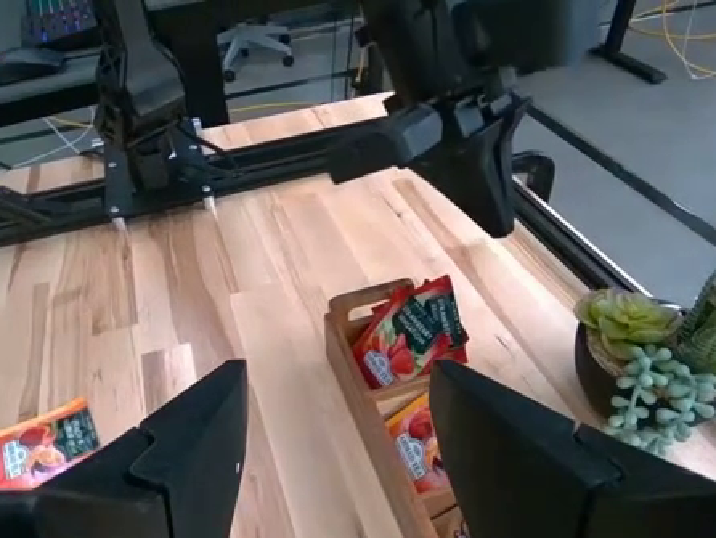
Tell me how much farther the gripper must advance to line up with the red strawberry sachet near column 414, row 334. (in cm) 23.6 cm
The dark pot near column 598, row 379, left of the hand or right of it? right
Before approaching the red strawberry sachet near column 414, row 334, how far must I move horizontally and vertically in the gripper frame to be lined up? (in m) 0.070 m to the right and 0.104 m down
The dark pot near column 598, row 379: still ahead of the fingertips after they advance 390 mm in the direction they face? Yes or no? no
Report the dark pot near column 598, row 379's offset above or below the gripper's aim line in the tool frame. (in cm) 12.6 cm down
